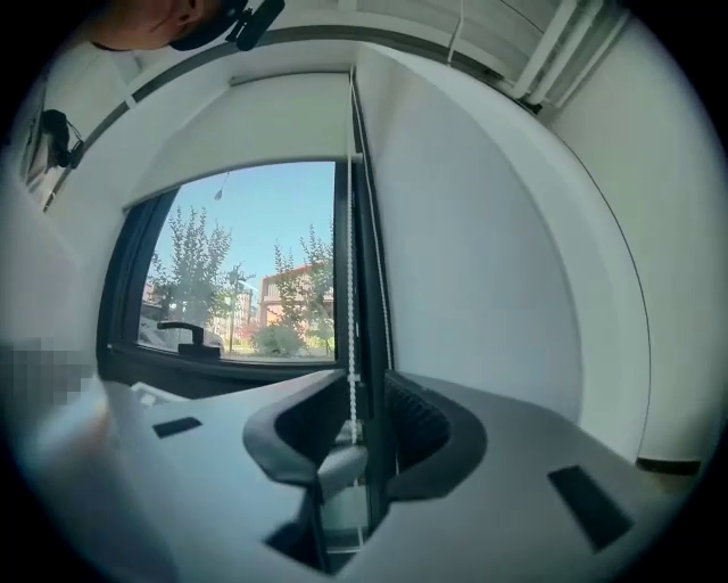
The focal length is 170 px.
Input: Estimate the camera's range to the point at (274, 294). Roughly is fine.
Output: 13 in
Input: From this vantage point, how far off is the point at (377, 246)? Roughly is fine.
Output: 11 in
Input: Which would the camera see as farther away: the point at (345, 175) or the point at (223, 301)?
Output: the point at (345, 175)
Input: How far from the camera would you say the point at (225, 361) is? Roughly is fine.
Output: 10 in
Input: Measure the point at (377, 246) to the point at (226, 287), straight line. Roughly is fine.
Output: 13 in
Input: How far away does the point at (320, 159) sit from the point where this was shot? Roughly is fine.
Output: 13 in
Input: Depth of the point at (226, 287) from the viewer? Roughly is fine.
Output: 13 in
Input: Measure the straight-line distance from the point at (225, 361) to the point at (320, 159). Roughly is fine.
Output: 18 in
